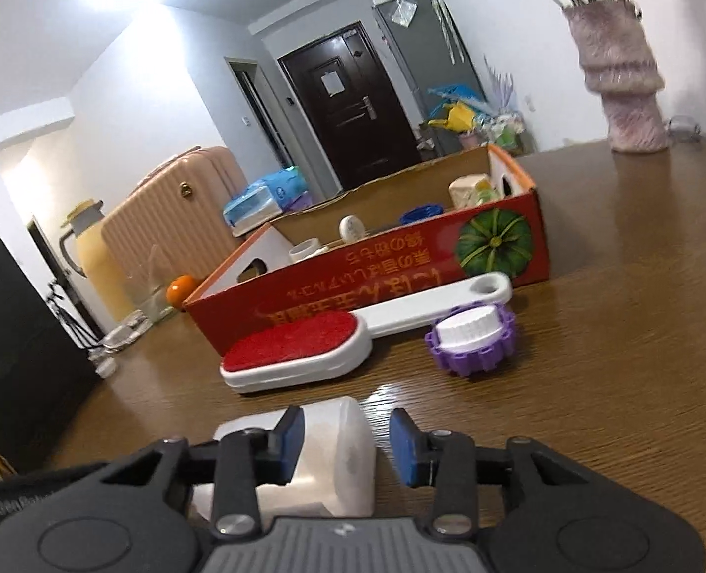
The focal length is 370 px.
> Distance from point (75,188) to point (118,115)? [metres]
0.99 m
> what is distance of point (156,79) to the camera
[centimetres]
233 cm
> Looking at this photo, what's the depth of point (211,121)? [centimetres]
248 cm
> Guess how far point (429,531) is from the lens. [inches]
2 in
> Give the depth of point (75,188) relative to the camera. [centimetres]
289 cm
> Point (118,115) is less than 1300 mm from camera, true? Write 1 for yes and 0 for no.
0
